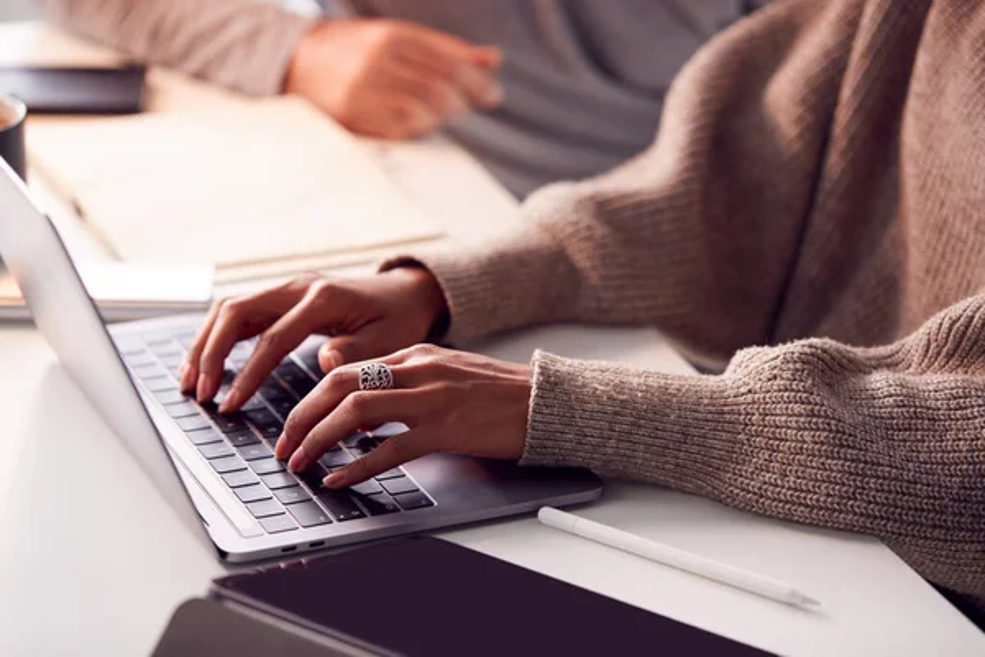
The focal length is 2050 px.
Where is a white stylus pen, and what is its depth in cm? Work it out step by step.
Position in the image: (675, 559)
Opposite edges: (537, 513), (816, 601)
Size in the image = √((816 − 537)² + (601 − 513)²) = 293 px
Actual size ≈ 14.6 cm
Depth = focal length × actual size / size in the image = 2050 × 14.6 / 293 = 102.2 cm
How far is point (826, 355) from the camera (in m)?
1.104
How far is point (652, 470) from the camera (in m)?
1.088
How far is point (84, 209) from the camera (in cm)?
138.4
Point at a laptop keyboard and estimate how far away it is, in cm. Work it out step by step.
Position in the image: (261, 434)
Opposite edges: (117, 339), (412, 509)
Size in the image = √((412 − 117)² + (509 − 339)²) = 340 px
Actual size ≈ 18.2 cm
Depth = focal length × actual size / size in the image = 2050 × 18.2 / 340 = 109.7 cm
